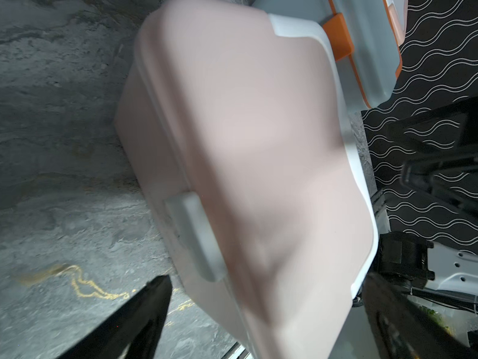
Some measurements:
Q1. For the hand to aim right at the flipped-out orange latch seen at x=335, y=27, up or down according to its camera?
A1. up

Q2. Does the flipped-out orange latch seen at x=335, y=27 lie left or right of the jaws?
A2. right

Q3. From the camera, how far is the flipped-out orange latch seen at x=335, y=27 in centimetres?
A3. approximately 25.3 centimetres

